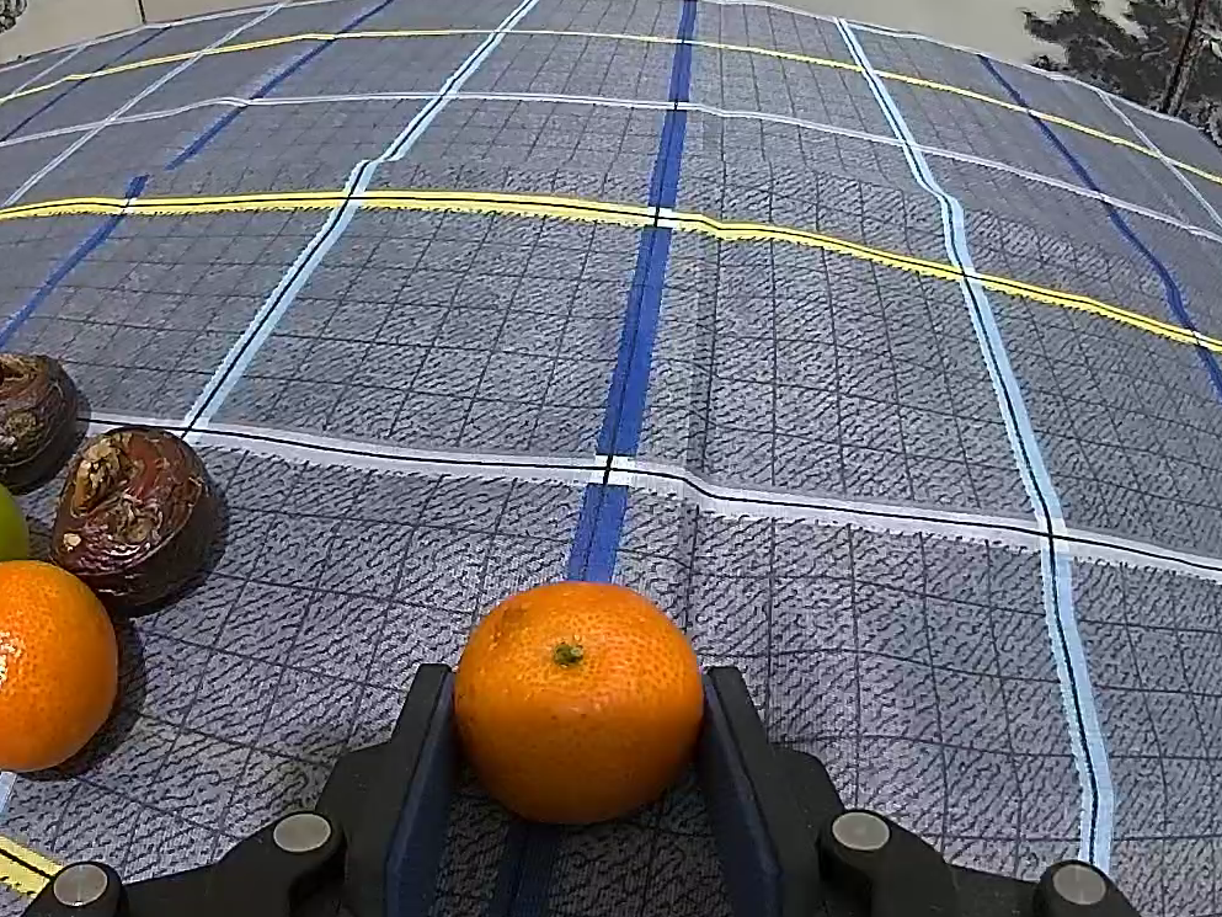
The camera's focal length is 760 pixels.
Input: How wide is the orange located at x=580, y=699, so I know how far to open the claw?
(A) 2 centimeters
(B) 4 centimeters
Output: B
Input: Estimate the real-world distance between the tabletop located at x=825, y=350 and the orange located at x=580, y=699.
(A) 13 centimeters
(B) 20 centimeters
(C) 31 centimeters
(D) 8 centimeters
Output: A
Input: What distance is the orange located at x=580, y=699 from the camera at?
(A) 17 centimeters
(B) 10 centimeters
(C) 6 centimeters
(D) 4 centimeters
Output: B
Input: Give me the range from the camera to the tabletop located at x=825, y=350.
(A) 19 centimeters
(B) 27 centimeters
Output: A
